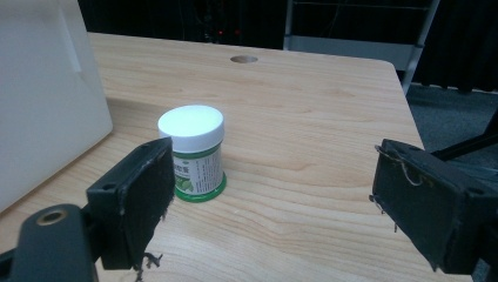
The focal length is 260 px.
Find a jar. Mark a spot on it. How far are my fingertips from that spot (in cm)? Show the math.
Where the fingertips would meet: pixel (268, 155), depth ≈ 11.2 cm
Jar: pixel (193, 153), depth ≈ 15.1 cm
Forward = object depth - fingertip depth = 15.1 - 11.2 = 3.9 cm
Right of the fingertips ≈ -4.2 cm
Down from the fingertips ≈ 0.1 cm
Total distance = √(forward² + right² + down²) = √(3.9² + (-4.2)² + 0.1²) = 5.7 cm
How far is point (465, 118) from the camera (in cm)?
154.5
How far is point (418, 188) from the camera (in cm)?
7.3
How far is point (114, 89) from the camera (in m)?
0.34
